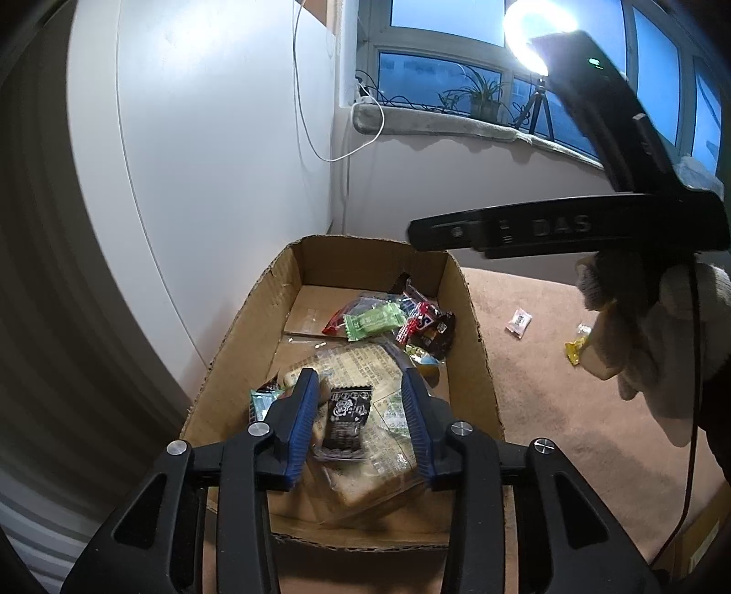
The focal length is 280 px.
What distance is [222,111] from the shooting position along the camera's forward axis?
0.18 m

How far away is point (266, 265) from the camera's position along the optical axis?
0.35 m

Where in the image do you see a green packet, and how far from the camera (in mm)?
[375,322], 217 mm

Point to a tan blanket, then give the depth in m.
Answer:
[548,389], 0.218 m

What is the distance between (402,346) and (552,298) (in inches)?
10.26

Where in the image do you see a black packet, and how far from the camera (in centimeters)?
[345,423], 14.6 centimeters

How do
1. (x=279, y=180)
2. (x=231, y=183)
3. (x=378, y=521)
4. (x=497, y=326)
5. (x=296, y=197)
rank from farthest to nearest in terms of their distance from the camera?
1. (x=296, y=197)
2. (x=279, y=180)
3. (x=497, y=326)
4. (x=231, y=183)
5. (x=378, y=521)

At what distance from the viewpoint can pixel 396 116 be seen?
0.57 meters

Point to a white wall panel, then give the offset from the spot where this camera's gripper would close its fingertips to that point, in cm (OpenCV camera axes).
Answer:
(206, 182), offset (-12.8, -13.5, 6.2)

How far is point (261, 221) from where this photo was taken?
0.32 m

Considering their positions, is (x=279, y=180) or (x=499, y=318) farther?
(x=279, y=180)

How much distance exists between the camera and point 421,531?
0.13m

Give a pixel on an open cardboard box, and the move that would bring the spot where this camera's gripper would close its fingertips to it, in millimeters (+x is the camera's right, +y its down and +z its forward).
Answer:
(475, 329), offset (84, -16, 63)

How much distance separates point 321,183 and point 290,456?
0.61 metres

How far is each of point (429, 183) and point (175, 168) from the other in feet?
2.14

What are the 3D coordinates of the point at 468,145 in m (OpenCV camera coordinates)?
(0.275, -0.403, 0.595)

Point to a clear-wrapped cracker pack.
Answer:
[379, 453]

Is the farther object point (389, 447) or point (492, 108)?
point (492, 108)

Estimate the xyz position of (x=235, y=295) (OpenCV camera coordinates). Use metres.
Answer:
(-0.132, -0.009, 0.277)

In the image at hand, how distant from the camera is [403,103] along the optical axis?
1121mm

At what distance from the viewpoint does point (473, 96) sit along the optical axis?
917mm

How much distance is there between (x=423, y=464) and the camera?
74mm

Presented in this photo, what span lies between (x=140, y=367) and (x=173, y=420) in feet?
0.29
